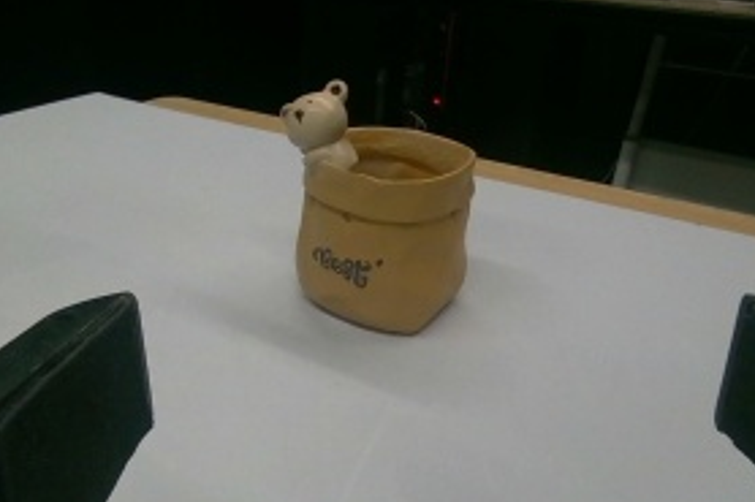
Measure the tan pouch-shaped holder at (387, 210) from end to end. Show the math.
Actual span ≈ 10.2 cm
Edge pixels: (373, 327), (396, 127)
Span in pixels = √((396 − 373)² + (327 − 127)²) = 201 px
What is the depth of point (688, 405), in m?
0.243
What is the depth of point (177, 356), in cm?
26.3
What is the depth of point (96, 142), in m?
0.499
